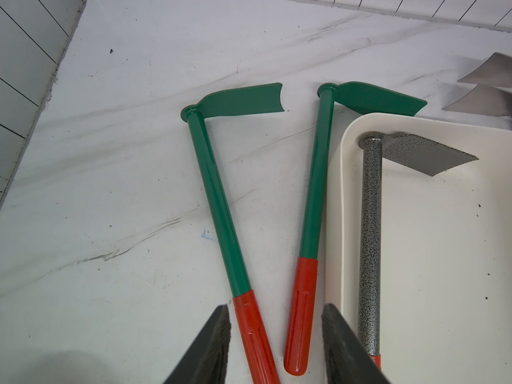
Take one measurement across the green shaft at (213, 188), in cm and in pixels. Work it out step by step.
Physical size ≈ 22.1 cm
Edge pixels: (192, 111), (242, 293)
Size in pixels = √((242 − 192)² + (293 − 111)²) = 189 px
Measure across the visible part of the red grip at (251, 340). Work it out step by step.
Physical size ≈ 2.5 cm
Edge pixels: (243, 343), (266, 336)
Size in pixels = √((266 − 243)² + (343 − 336)²) = 24 px
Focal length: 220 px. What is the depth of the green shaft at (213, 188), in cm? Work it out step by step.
Distance from the camera = focal length × physical size ÷ size in pixels = 220 × 22.1 ÷ 189 = 25.7 cm
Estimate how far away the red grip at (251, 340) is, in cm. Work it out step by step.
Distance from the camera = focal length × physical size ÷ size in pixels = 220 × 2.5 ÷ 24 = 22.9 cm
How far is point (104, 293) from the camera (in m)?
0.241
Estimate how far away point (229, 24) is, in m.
0.363
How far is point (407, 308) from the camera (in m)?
0.262
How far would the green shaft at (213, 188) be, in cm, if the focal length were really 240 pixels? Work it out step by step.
Distance from the camera = focal length × physical size ÷ size in pixels = 240 × 22.1 ÷ 189 = 28.1 cm
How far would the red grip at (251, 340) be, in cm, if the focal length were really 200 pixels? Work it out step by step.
Distance from the camera = focal length × physical size ÷ size in pixels = 200 × 2.5 ÷ 24 = 20.8 cm
